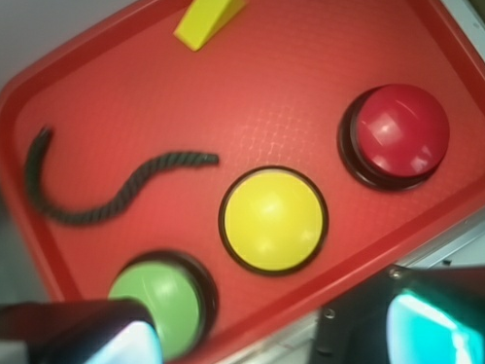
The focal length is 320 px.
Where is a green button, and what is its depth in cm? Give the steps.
Position in the image: (161, 285)
Endpoints: (132, 266), (197, 338)
Size in pixels = √((197 − 132)² + (338 − 266)²) = 97 px
Actual size ≈ 7.0 cm
Depth = focal length × actual size ÷ size in pixels = 320 × 7.0 ÷ 97 = 23.1 cm
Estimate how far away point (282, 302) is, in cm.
25.3
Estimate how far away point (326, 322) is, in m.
0.237
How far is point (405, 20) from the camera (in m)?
0.277
